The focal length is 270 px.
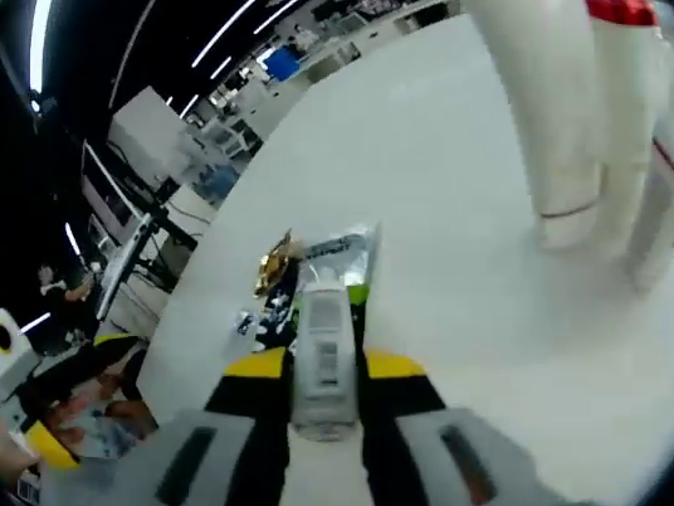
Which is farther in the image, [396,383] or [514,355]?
[514,355]

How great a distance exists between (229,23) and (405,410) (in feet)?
18.79

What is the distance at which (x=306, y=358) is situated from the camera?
98 millimetres

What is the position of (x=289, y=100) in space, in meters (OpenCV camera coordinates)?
(-0.463, -1.519, 2.282)

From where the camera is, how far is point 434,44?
444 millimetres

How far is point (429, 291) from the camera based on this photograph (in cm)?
15.9

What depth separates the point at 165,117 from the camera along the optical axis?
3475mm

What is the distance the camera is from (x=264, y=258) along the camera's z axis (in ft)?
1.01

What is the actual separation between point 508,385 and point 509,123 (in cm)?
21.9

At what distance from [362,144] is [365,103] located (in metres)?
0.16

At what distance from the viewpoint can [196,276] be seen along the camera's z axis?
0.43m

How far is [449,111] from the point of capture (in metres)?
0.26

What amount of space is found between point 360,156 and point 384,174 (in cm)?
7.0

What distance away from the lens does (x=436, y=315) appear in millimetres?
146

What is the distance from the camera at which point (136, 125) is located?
3082mm

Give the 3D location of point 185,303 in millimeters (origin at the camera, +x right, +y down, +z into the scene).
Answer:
(-259, 92, 396)

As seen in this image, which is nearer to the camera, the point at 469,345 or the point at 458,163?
the point at 469,345

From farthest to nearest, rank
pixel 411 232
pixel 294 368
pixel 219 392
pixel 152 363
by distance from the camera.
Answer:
pixel 152 363 → pixel 411 232 → pixel 294 368 → pixel 219 392

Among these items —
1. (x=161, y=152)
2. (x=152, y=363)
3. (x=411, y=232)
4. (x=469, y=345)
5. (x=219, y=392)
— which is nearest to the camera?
(x=219, y=392)

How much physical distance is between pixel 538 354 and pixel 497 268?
0.06 m

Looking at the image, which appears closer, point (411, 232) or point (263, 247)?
point (411, 232)

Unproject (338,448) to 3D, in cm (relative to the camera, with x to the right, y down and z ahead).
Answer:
(0.2, 11.9, 12.8)

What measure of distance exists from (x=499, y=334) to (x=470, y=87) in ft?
0.99
